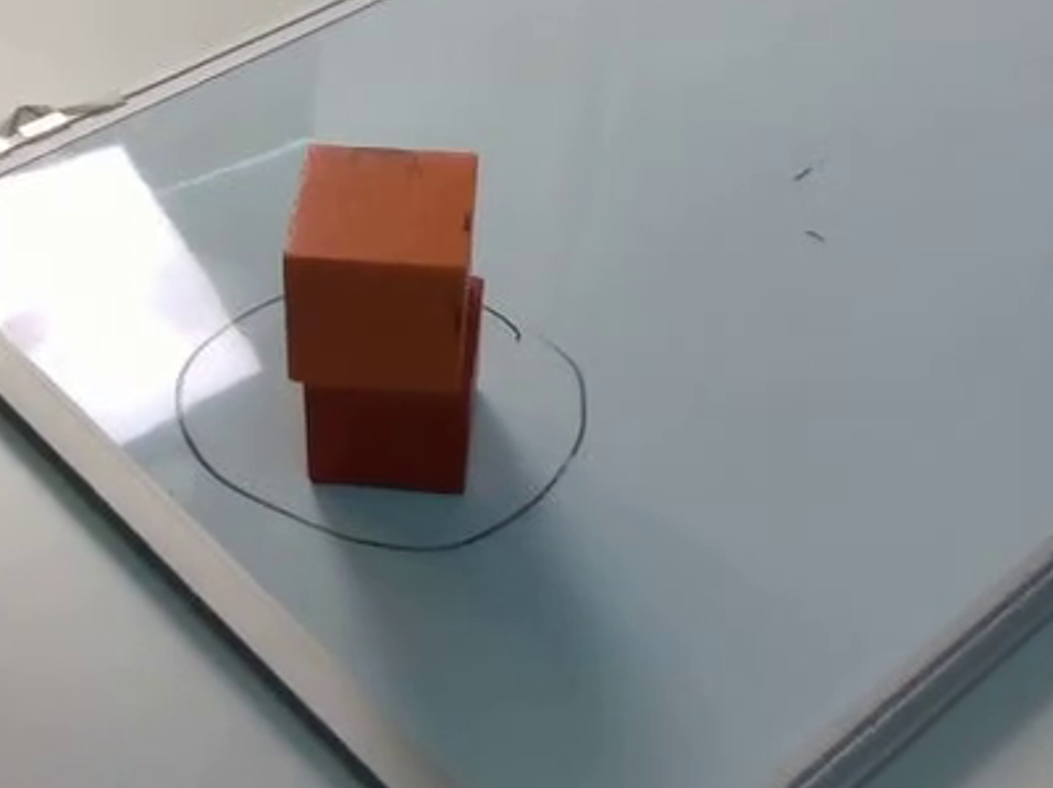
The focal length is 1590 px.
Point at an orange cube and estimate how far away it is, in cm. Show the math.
Location: (384, 219)
Edges: (370, 390), (384, 152)
Apparent span = sqrt((384 - 370)**2 + (390 - 152)**2) = 238 px
Actual span ~ 6.8 cm
Distance = focal length * actual span / apparent span = 1590 * 6.8 / 238 = 45.4 cm
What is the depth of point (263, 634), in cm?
47.5
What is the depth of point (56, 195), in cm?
61.4
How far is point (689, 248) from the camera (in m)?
0.59
